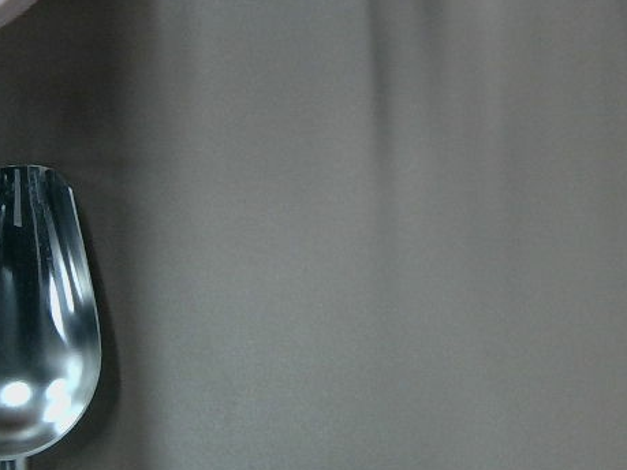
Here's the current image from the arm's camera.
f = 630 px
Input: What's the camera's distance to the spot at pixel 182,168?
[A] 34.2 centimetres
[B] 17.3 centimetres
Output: [A] 34.2 centimetres
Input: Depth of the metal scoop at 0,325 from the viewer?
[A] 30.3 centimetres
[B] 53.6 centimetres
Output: [A] 30.3 centimetres
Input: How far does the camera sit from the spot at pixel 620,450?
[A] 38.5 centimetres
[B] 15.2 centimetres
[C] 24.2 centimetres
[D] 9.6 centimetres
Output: [A] 38.5 centimetres
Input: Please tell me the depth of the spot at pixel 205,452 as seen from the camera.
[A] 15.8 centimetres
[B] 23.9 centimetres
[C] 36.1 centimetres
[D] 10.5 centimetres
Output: [C] 36.1 centimetres
